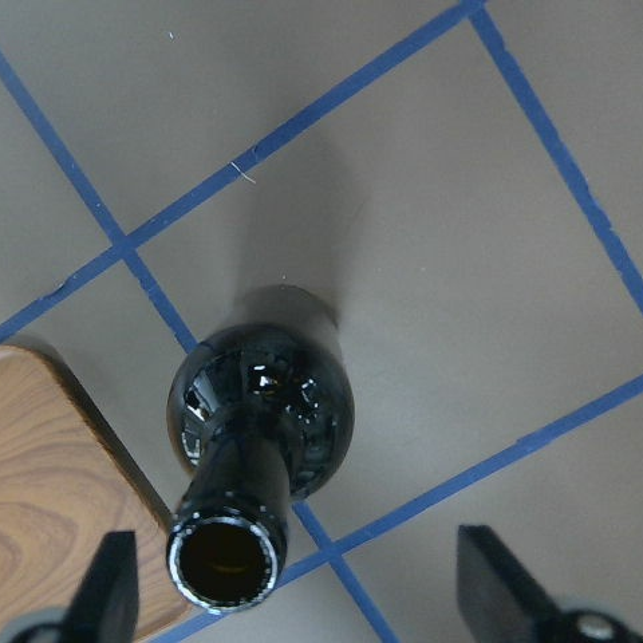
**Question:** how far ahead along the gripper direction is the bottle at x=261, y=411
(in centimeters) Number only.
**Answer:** 4.4

